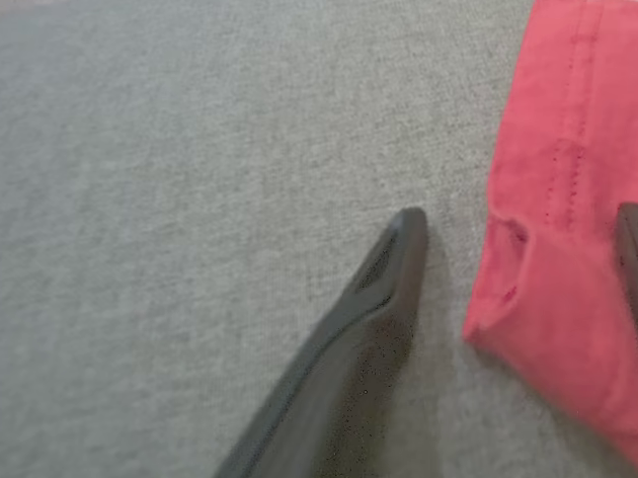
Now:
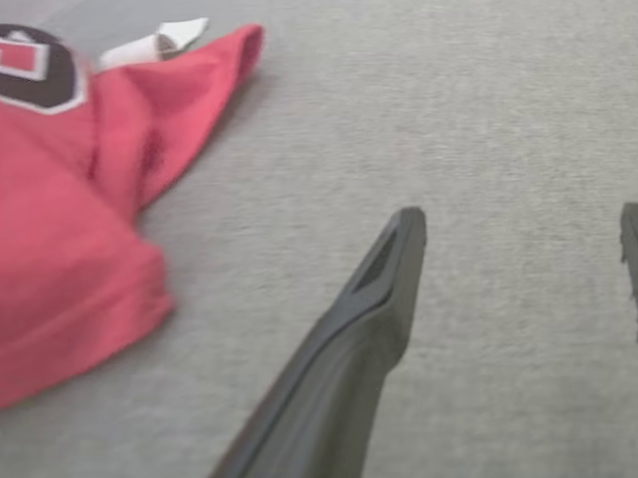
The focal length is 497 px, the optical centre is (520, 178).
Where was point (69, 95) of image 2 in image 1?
out of view
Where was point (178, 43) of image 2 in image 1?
out of view
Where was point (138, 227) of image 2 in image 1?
out of view
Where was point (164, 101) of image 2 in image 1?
out of view
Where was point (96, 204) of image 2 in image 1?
out of view
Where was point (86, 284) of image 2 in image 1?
out of view
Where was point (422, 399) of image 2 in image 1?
out of view
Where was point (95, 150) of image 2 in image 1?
out of view
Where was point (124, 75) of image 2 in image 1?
out of view
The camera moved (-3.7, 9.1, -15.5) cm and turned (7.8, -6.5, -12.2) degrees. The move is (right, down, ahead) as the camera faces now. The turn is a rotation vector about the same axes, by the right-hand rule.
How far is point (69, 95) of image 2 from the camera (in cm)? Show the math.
In image 1: out of view, so can't triangulate
Depth by eye ≈ 17.8 cm
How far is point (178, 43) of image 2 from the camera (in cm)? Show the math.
In image 1: out of view, so can't triangulate
Depth by eye ≈ 24.4 cm
